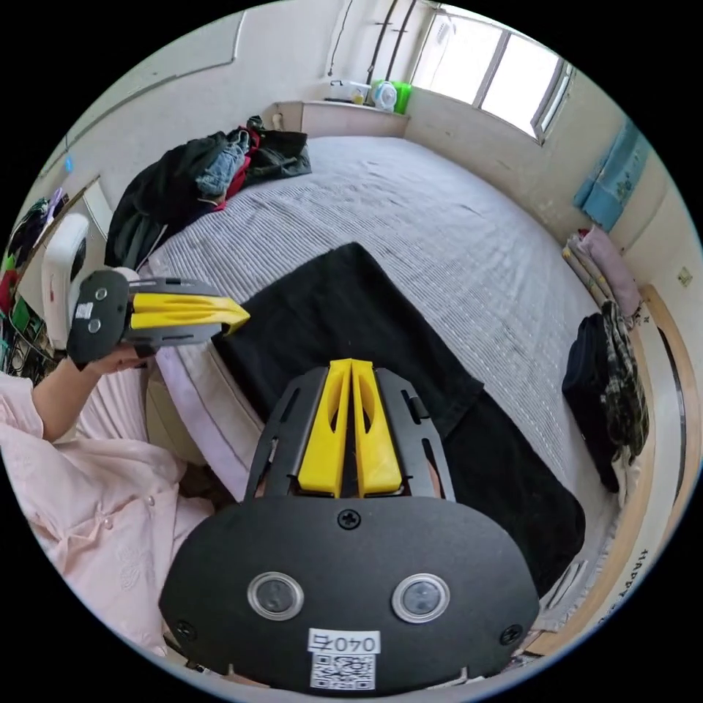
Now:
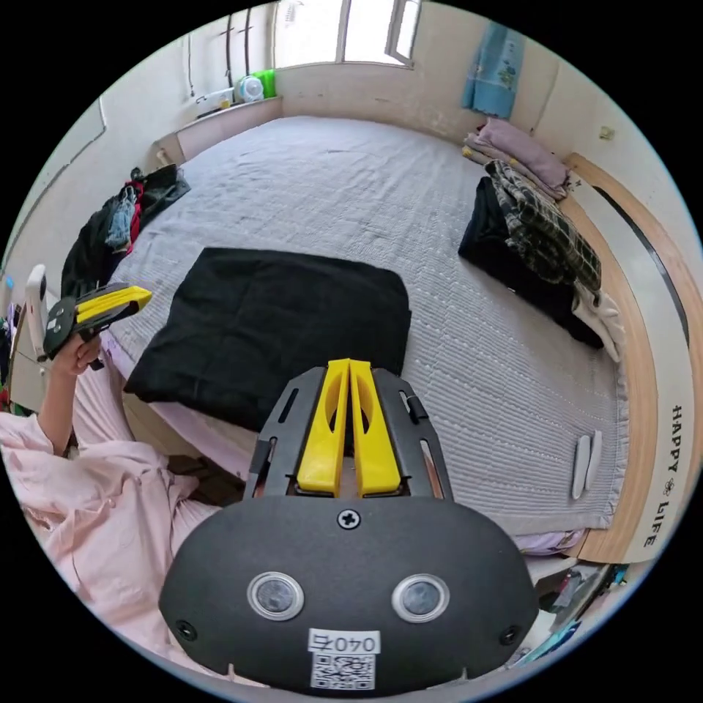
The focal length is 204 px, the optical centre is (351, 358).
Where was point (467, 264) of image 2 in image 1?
[565, 404]
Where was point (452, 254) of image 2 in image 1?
[559, 390]
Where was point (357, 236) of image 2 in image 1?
[501, 341]
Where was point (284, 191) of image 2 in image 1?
[430, 238]
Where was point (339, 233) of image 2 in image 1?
[488, 329]
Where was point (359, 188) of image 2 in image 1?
[498, 274]
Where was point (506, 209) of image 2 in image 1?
[612, 369]
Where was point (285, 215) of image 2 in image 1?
[436, 277]
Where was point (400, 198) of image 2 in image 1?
[529, 302]
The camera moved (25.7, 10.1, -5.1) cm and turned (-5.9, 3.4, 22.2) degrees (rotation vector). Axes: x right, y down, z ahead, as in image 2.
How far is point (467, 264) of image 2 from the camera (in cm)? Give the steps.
Same point in image 1: (565, 404)
Lens distortion: too large to triangulate
Depth by eye ≈ 44.4 cm
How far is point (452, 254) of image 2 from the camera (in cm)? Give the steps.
Same point in image 1: (559, 390)
Lens distortion: too large to triangulate
Depth by eye ≈ 45.1 cm
